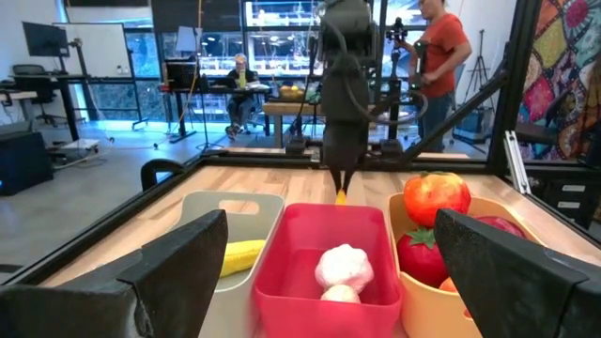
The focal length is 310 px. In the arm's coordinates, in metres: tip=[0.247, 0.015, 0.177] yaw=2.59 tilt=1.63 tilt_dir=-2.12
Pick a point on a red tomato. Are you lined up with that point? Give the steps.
Red tomato: pixel (437, 191)
Going straight down, the gripper lands: below the image
Gap right in the image ≈ 0.137 m
Gap up in the image ≈ 0.218 m
Image right, in the arm's axes = (cos(yaw), sin(yaw)) = (cos(2.59), sin(2.59)) = (-0.852, 0.524)
Image up, in the arm's axes = (-sin(yaw), cos(yaw)) = (-0.524, -0.852)
Move = gap right * image right + gap up * image up = 0.137 * (-0.852, 0.524) + 0.218 * (-0.524, -0.852) = (-0.231, -0.114) m
Goal = tip + move = (0.247, 0.015) + (-0.231, -0.114) = (0.016, -0.099) m
Length of the move = sqrt((-0.231)^2 + (-0.114)^2) = 0.258 m
Lined up (within 0.02 m)? 0.258 >= 0.02, so no
